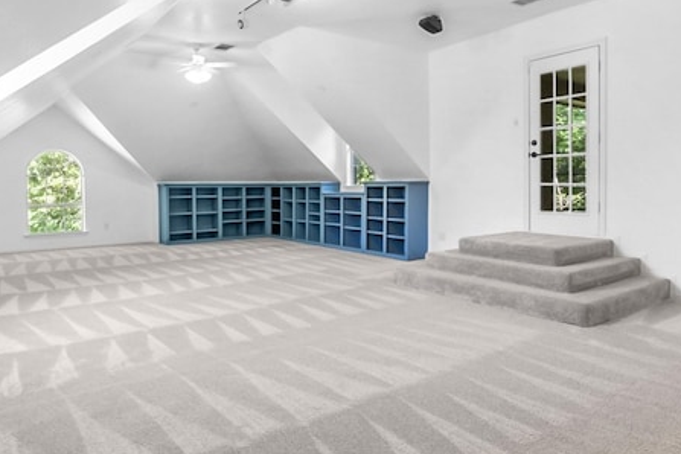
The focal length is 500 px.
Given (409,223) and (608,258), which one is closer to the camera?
(608,258)

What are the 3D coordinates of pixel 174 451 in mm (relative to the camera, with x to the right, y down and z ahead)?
(-689, 926, 2143)

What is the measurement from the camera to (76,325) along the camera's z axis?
4097 mm

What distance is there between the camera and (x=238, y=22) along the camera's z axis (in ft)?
17.5

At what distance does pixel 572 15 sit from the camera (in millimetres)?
5289

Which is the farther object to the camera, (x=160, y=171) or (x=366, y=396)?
(x=160, y=171)

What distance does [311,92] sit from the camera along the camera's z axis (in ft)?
21.7

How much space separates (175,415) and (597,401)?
2.09 meters

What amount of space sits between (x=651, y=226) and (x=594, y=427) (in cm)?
325

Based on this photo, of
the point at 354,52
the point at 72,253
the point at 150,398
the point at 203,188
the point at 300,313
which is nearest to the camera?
the point at 150,398

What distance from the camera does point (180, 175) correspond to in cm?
968

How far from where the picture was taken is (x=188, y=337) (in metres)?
3.73

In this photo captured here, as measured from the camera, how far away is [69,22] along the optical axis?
2.25 m

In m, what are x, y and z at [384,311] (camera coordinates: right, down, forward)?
(0.38, 0.73, 4.43)

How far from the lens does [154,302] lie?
4.85m

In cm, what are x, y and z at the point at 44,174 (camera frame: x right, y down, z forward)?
(-527, -95, 889)

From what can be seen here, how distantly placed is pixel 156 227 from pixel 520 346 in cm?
815

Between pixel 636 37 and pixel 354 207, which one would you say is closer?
pixel 636 37

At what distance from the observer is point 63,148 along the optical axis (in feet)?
29.0

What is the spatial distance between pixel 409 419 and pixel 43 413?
1773 mm

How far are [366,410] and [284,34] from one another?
15.6 feet

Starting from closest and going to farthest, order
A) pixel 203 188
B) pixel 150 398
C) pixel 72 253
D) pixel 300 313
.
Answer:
pixel 150 398
pixel 300 313
pixel 72 253
pixel 203 188

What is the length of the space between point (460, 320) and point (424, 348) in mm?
797
